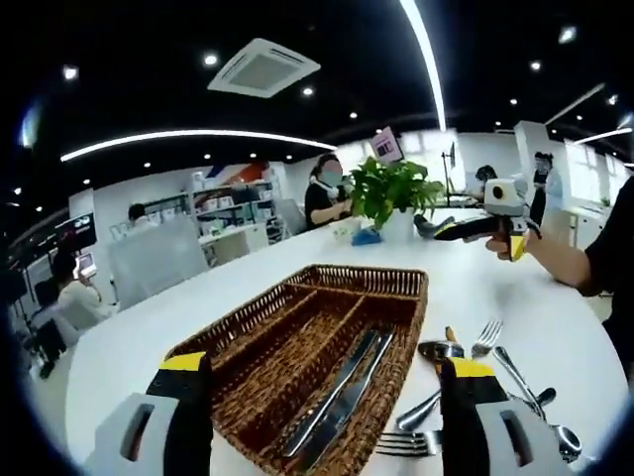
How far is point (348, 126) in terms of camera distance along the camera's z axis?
4.06 metres

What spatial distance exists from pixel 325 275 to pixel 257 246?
2612 mm

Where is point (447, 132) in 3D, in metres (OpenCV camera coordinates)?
(2.817, -2.966, 3.730)

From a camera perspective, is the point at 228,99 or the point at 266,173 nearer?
the point at 228,99

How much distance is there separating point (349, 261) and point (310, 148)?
535.3cm

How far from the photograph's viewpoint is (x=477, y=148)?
11.206ft

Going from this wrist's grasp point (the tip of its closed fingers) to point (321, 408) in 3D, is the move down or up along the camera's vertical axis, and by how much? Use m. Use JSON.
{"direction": "down", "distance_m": 0.095}

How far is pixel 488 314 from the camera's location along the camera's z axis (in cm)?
24.8

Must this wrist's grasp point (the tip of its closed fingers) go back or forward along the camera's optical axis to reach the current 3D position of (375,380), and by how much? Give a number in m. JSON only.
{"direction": "forward", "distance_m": 0.069}

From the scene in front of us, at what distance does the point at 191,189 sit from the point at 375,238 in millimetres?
4195

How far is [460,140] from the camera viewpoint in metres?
3.67

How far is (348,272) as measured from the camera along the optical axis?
413 mm

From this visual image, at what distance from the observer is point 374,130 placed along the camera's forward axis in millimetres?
4152

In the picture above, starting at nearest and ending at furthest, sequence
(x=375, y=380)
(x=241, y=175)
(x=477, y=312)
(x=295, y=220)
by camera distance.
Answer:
1. (x=375, y=380)
2. (x=477, y=312)
3. (x=295, y=220)
4. (x=241, y=175)

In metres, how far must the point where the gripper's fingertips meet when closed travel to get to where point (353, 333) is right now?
0.15

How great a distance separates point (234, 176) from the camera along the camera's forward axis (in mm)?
4477

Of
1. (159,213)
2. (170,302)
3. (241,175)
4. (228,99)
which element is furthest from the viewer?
(241,175)

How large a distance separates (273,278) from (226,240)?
264.9 centimetres

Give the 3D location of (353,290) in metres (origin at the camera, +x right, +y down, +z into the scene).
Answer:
(0.049, 0.065, 0.416)

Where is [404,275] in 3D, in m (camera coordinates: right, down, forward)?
(0.134, 0.031, 0.353)

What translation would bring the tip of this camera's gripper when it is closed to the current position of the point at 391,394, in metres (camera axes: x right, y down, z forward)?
(0.053, 0.058, 0.012)

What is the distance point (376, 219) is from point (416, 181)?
0.19 m

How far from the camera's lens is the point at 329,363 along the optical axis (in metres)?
0.21

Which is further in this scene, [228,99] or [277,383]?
[228,99]

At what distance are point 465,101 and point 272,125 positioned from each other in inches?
147.82

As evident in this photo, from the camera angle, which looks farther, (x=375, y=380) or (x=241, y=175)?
(x=241, y=175)

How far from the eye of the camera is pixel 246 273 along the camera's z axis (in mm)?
660
